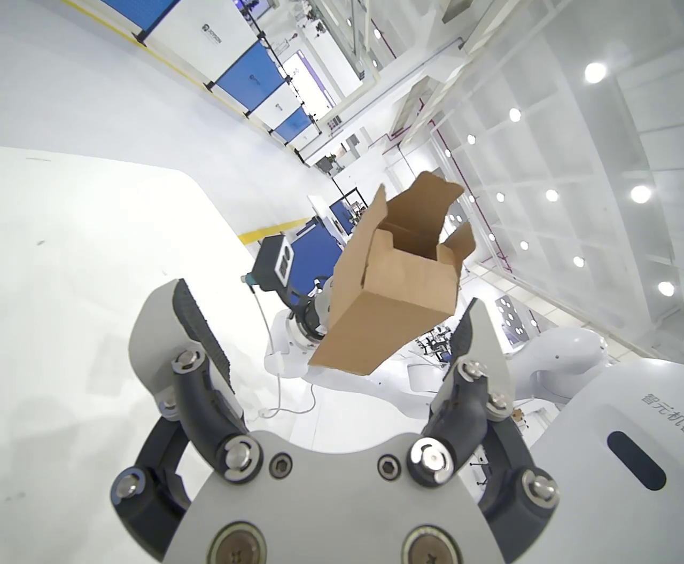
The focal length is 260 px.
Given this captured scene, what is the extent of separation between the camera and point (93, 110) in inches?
56.67

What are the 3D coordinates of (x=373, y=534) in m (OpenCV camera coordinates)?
(0.008, 0.049, 0.048)

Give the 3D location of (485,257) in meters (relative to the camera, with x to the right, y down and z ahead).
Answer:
(4.219, -0.876, 6.976)

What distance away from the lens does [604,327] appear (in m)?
4.972

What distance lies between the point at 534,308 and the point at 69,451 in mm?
7559

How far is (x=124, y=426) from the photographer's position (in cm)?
25.9

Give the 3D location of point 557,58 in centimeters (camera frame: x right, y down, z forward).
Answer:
(317.5, -326.9, 319.3)

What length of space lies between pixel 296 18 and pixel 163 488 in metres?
7.801

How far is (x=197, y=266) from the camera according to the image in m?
0.495

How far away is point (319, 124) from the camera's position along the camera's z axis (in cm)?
583.6

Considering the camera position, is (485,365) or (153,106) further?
(153,106)

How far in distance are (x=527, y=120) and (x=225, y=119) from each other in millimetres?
5084

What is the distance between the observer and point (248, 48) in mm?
3451

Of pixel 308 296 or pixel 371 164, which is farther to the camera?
pixel 371 164

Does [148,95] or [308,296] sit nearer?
[308,296]

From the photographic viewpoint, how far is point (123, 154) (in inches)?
59.15

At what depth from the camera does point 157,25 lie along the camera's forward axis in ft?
8.120

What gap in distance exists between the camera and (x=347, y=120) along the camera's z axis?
5.535 metres

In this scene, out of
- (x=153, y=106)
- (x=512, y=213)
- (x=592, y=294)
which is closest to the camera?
(x=153, y=106)

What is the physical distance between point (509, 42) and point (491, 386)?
6.062 m

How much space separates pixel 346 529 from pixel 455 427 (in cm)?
3.7

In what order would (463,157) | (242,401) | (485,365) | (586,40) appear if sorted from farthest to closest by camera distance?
(463,157) → (586,40) → (242,401) → (485,365)

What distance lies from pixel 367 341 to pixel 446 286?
0.279 ft
